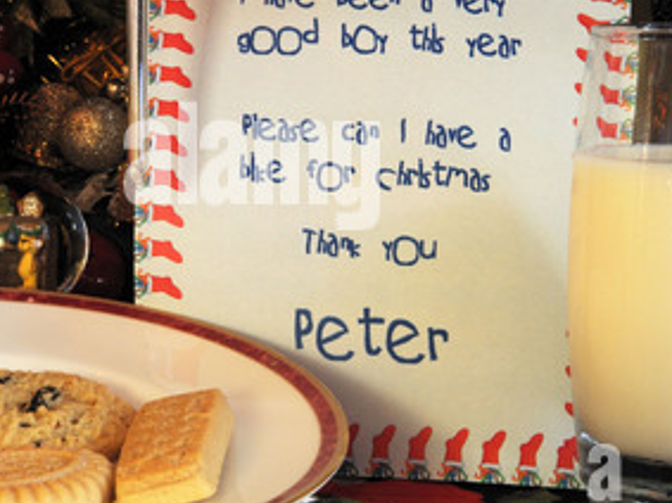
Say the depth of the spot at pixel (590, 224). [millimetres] 574 mm
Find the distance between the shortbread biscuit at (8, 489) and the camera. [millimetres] 556 mm
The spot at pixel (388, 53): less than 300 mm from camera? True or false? False
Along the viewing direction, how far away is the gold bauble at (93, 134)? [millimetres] 720 mm
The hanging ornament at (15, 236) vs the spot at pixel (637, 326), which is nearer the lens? The spot at pixel (637, 326)
